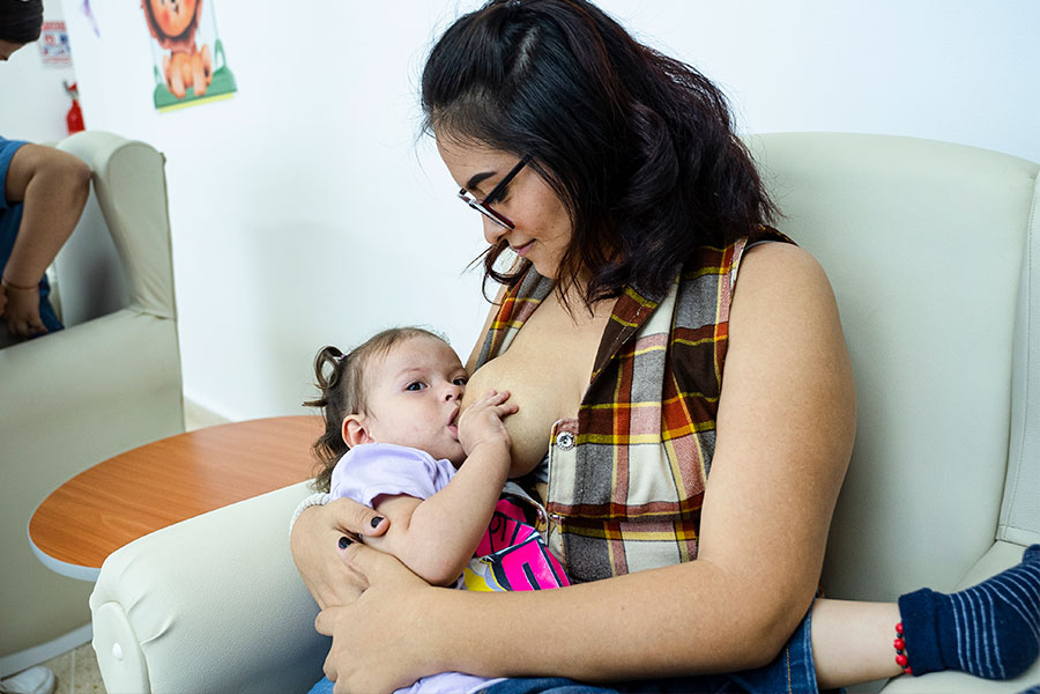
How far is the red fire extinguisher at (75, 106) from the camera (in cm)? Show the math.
Opposite edges: (69, 82), (76, 133)
Actual size ≈ 33.7 cm
Size in pixels = sqrt((76 - 69)^2 + (133 - 82)^2) = 51 px
Focal length ≈ 830 px
Depth = focal length * actual size / size in pixels = 830 * 33.7 / 51 = 548.5 cm
